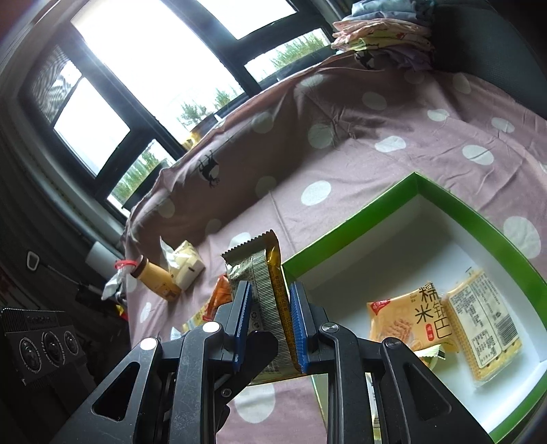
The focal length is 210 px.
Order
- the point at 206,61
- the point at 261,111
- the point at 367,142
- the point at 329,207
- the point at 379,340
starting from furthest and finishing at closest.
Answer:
1. the point at 206,61
2. the point at 261,111
3. the point at 367,142
4. the point at 329,207
5. the point at 379,340

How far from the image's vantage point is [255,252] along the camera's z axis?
0.137 m

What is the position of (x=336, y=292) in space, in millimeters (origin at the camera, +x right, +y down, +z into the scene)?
(82, 74, 251)

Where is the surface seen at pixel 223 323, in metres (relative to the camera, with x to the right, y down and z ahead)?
(-0.021, 0.038, 0.083)

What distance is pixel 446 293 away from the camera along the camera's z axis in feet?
0.482

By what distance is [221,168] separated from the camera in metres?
0.566

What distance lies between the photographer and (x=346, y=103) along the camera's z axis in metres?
0.447

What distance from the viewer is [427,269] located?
189 millimetres

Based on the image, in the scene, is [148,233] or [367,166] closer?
[367,166]

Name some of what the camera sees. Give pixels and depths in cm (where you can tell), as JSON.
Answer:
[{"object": "brown bottle", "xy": [155, 277], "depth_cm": 45.8}, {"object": "yellow rice-cracker pack", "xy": [410, 317], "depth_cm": 15.1}, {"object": "clear cracker pack", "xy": [485, 324]}, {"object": "box", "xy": [345, 232], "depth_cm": 23.1}]

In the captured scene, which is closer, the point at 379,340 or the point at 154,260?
the point at 379,340

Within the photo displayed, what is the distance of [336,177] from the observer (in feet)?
1.300

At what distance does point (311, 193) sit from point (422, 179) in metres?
0.247

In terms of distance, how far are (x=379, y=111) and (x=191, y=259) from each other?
59.3 centimetres

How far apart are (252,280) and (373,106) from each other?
0.541 metres

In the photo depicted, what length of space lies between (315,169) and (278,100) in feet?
0.817

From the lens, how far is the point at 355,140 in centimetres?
43.1

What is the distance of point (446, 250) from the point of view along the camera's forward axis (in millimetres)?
183
